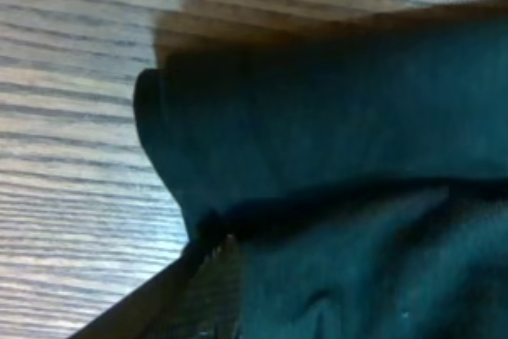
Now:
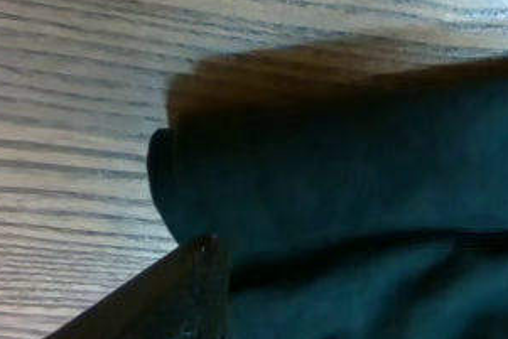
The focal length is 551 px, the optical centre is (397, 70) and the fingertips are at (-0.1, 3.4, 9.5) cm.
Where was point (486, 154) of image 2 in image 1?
[491, 98]
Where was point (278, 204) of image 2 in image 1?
[271, 149]
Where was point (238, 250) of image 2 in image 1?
[230, 195]
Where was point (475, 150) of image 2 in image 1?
[479, 95]
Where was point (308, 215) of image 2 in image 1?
[302, 160]
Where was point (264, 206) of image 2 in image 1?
[256, 151]
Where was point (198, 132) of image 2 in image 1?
[187, 71]
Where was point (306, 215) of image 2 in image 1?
[300, 160]
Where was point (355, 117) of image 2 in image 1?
[353, 56]
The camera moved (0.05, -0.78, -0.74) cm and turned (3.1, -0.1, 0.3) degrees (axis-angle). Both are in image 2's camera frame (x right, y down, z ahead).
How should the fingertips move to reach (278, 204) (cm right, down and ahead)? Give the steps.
In image 1: (271, 149)
Lens distortion: small
With the camera's turn undone = (271, 149) rotated by (-3.1, 0.1, -0.3) degrees = (271, 180)
Parallax in y = 180 - 204 = -24 px
Pixels from centre = 180 - 70 = 110 px
Depth = (focal length * move down - pixels from centre * move ahead) / parallax = (551 * (-0.78) - 110 * (-0.74)) / (-24) = (-429.78 - (-81.4)) / (-24) = -348.38 / (-24) = 14.5 cm
Right of the camera = (x - centre x) * depth / focal length = (278 - 397) * 14.5 / 551 = -3.1 cm
Down from the camera = (y - centre y) * depth / focal length = (204 - 70) * 14.5 / 551 = 3.5 cm
From the fingertips = (right, down, depth) - fingertips = (-3.1, 3.5, 14.5) - (-0.1, 3.4, 9.5) = (-3.0, 0.1, 5.0) cm
Between the fingers? no
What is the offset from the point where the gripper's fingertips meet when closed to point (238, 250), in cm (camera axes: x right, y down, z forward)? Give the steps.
In image 1: (230, 195)
Lens distortion: small
With the camera's turn undone = (230, 195) rotated by (-3.1, 0.1, -0.3) degrees = (229, 228)
Parallax in y = 228 - 250 = -22 px
Pixels from centre = 228 - 70 = 158 px
Depth = (focal length * move down - pixels from centre * move ahead) / parallax = (551 * (-0.78) - 158 * (-0.74)) / (-22) = (-429.78 - (-116.92)) / (-22) = -312.86 / (-22) = 14.2 cm
Right of the camera = (x - centre x) * depth / focal length = (238 - 397) * 14.2 / 551 = -4.1 cm
Down from the camera = (y - centre y) * depth / focal length = (250 - 70) * 14.2 / 551 = 4.6 cm
From the fingertips = (right, down, depth) - fingertips = (-4.1, 4.6, 14.2) - (-0.1, 3.4, 9.5) = (-4.0, 1.2, 4.7) cm
Between the fingers? no
